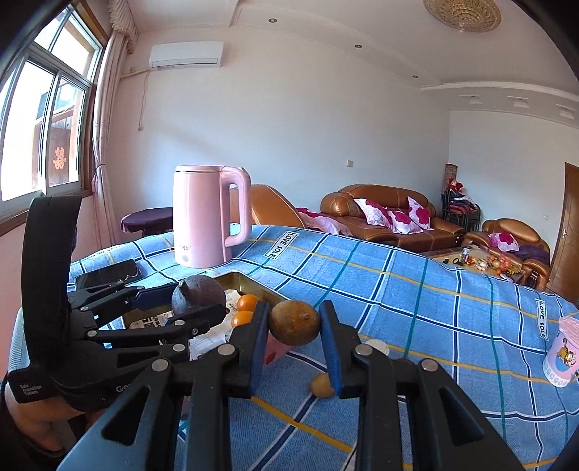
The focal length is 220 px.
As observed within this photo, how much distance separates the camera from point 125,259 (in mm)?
404

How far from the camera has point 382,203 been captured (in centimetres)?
262.5

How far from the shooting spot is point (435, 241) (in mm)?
2331

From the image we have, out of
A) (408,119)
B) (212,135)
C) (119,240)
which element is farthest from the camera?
(408,119)

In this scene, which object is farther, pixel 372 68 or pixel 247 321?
pixel 372 68

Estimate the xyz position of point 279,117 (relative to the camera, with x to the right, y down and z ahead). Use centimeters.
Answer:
(-14.0, -146.9, 216.4)

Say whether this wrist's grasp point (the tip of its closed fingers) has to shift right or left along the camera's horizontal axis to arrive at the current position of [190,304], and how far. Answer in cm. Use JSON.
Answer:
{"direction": "left", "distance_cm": 8.3}

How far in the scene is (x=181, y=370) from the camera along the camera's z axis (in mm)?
65

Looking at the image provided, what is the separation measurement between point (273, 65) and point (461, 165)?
3.75m

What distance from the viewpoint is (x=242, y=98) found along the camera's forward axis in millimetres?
1943

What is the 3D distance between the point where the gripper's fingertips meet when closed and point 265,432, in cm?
12.8

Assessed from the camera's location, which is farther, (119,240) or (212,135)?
(212,135)

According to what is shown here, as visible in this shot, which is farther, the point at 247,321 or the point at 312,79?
the point at 312,79

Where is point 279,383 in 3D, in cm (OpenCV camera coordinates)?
(-1.3, 14.1, 20.4)

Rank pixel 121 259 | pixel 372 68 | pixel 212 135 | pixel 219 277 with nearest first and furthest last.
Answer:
pixel 219 277 < pixel 121 259 < pixel 212 135 < pixel 372 68

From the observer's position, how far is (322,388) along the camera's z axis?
183 millimetres

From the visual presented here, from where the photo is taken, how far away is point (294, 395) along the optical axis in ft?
0.62

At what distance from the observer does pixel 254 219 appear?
1203 mm

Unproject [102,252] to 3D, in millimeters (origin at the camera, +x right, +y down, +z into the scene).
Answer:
(-455, 7, 388)

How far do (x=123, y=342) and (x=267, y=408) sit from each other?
0.15 meters

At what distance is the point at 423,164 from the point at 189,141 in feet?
11.71

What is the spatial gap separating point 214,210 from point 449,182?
4.17 meters

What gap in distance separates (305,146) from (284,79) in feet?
2.89

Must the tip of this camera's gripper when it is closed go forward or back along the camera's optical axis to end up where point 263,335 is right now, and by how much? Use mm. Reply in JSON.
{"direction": "back", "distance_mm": 36}

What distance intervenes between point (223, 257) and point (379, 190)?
2695mm

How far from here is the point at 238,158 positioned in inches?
85.48

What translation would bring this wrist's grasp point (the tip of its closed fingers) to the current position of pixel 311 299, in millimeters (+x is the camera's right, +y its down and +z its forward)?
(30, 46, 227)
